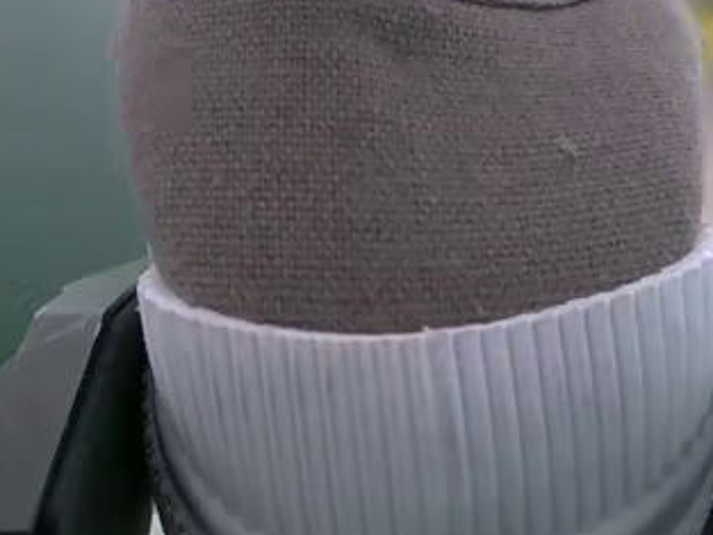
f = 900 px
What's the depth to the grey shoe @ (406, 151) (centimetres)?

Maybe 6.8 cm.

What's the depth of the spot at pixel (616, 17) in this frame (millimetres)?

Roughly 78 mm.

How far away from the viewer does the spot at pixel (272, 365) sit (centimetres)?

I'd say 6.8 cm.

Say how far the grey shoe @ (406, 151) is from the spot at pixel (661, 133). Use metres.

roughly 0.023 m

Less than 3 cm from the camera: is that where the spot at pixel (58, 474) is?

no

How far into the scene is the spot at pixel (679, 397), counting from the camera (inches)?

2.9 in.

